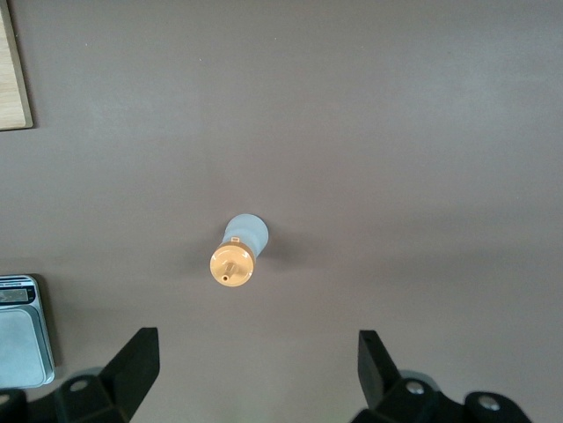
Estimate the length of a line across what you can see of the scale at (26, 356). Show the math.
Actual size ≈ 19.6 cm
Opposite edges: (27, 275), (27, 387)
Apparent size = 387 - 275 = 112 px
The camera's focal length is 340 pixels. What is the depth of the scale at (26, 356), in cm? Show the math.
Depth = focal length × actual size / apparent size = 340 × 19.6 / 112 = 59.5 cm
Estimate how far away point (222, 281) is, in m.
0.416
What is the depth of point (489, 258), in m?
0.566
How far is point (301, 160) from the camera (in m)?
0.544
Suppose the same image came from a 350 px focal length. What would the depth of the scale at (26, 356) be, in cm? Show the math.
Depth = focal length × actual size / apparent size = 350 × 19.6 / 112 = 61.3 cm
